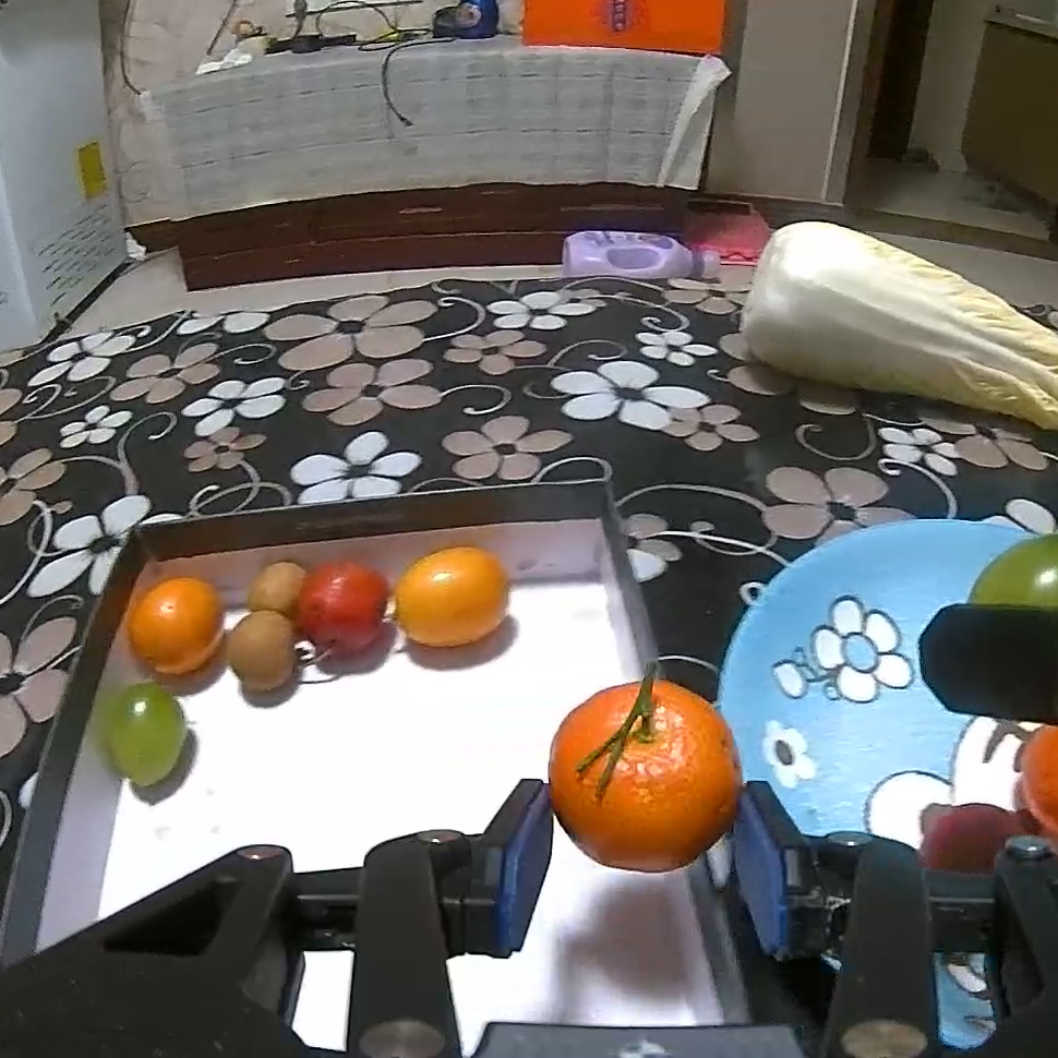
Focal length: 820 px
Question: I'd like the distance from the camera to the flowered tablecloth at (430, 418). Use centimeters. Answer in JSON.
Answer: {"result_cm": 37.8}

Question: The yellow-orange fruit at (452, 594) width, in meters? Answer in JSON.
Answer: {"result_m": 0.038}

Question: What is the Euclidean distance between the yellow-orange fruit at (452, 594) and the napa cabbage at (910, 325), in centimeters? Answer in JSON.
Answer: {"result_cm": 27.5}

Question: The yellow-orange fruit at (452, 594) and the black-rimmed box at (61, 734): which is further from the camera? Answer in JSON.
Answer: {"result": "yellow-orange fruit"}

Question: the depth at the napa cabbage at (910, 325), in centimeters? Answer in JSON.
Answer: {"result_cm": 38.3}

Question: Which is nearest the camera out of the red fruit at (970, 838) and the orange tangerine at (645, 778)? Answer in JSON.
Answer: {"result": "orange tangerine"}

